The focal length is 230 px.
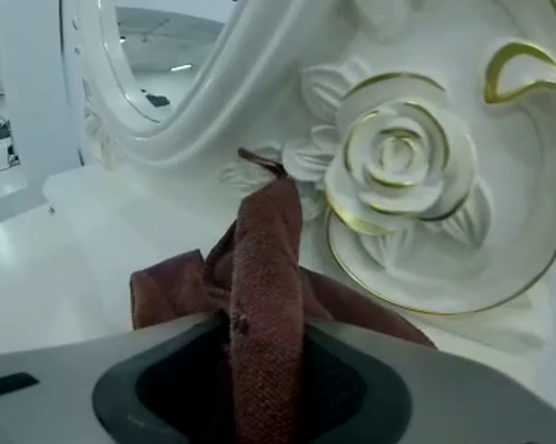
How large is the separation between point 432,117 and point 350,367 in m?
0.086

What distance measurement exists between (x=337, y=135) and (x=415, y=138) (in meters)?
0.032

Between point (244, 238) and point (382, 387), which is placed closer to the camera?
point (382, 387)

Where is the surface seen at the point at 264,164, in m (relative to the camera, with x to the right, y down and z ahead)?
(-0.007, -0.032, 0.124)

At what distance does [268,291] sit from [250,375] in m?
0.029

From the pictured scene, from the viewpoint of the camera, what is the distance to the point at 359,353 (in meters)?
0.069

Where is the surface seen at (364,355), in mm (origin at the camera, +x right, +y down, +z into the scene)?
(28, 43, 68)

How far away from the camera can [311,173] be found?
107mm

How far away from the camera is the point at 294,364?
0.236 ft

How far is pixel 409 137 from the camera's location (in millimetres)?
75

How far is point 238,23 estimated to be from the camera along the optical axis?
0.284 ft

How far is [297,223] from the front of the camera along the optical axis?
10.6cm

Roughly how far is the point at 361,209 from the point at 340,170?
0.019 m

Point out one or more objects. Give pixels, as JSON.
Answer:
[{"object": "gilt-edged rose", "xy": [400, 161]}]

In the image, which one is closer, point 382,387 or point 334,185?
point 382,387

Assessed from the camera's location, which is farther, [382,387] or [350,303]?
[350,303]

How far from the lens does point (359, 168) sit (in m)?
0.089

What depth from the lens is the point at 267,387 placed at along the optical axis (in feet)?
0.223
